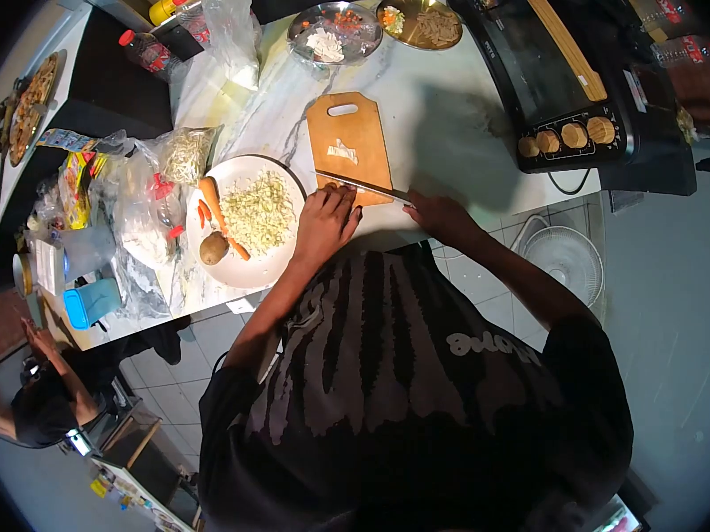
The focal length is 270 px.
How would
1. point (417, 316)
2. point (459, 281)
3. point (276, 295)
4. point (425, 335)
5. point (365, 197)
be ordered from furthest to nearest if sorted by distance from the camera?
point (459, 281) > point (365, 197) > point (276, 295) > point (417, 316) > point (425, 335)

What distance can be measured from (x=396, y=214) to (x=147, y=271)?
0.588 metres

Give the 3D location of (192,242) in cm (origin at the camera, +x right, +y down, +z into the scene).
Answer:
(-34.3, -5.1, 50.1)

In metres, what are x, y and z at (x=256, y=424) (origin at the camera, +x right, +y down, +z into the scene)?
(-0.087, 0.137, 0.198)

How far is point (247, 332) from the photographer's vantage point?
1.385 feet

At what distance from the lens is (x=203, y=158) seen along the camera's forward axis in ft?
1.446

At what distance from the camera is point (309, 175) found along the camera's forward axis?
1.601ft

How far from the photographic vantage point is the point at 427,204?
44.3cm

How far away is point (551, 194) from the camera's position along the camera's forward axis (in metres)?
0.524

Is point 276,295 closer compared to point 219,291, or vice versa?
point 276,295

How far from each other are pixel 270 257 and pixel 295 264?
8.2cm

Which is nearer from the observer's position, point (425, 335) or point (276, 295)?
point (425, 335)

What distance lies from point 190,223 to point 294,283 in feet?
0.885

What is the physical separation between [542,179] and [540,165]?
4.36 inches

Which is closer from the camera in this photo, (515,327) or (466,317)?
(466,317)

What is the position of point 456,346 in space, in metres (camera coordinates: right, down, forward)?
(0.089, 0.071, 0.223)

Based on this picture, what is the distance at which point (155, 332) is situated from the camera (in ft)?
3.680

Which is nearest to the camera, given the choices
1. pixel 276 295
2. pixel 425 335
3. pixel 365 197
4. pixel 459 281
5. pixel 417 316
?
pixel 425 335

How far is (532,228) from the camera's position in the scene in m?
1.433

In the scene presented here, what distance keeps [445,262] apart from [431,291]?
4.061 ft

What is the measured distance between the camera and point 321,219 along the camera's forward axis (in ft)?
1.419

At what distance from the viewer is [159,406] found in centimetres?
163.1

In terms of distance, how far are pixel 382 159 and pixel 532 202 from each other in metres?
0.367
